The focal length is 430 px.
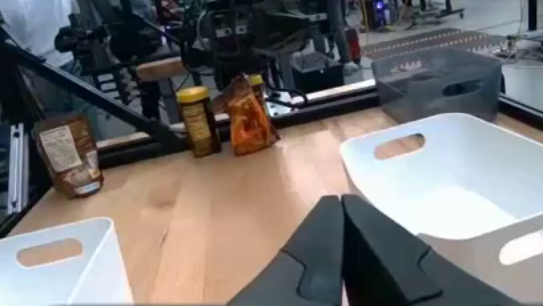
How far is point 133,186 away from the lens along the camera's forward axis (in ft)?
2.04

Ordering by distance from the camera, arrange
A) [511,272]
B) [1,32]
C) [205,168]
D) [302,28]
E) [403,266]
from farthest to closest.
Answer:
1. [1,32]
2. [205,168]
3. [302,28]
4. [511,272]
5. [403,266]

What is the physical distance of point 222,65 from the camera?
65.9cm

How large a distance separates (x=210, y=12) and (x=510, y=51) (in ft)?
14.79

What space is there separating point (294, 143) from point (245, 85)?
4.55 inches

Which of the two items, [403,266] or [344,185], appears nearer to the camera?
[403,266]

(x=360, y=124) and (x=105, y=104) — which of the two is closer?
(x=360, y=124)

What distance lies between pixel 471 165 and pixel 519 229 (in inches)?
7.24

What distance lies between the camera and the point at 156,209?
533 millimetres

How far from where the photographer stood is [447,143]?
1.424ft

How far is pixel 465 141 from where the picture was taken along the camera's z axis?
0.42 m

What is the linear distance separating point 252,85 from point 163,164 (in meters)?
0.19

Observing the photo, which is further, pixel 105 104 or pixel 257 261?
pixel 105 104

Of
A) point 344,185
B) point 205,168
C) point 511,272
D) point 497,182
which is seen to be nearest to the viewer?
point 511,272

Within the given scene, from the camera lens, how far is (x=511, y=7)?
4550mm

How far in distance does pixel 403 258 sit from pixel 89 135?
0.68 m

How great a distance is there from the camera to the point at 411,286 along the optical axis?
0.06 meters

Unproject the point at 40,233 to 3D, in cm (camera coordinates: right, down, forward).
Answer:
(-19.7, 6.8, 38.2)

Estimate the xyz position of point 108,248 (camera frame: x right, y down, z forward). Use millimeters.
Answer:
(-130, 76, 354)

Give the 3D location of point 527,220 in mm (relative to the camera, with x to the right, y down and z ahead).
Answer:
(152, 40, 247)

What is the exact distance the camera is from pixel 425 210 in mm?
403

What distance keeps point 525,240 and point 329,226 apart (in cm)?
27.7

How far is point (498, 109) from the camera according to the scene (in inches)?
23.90
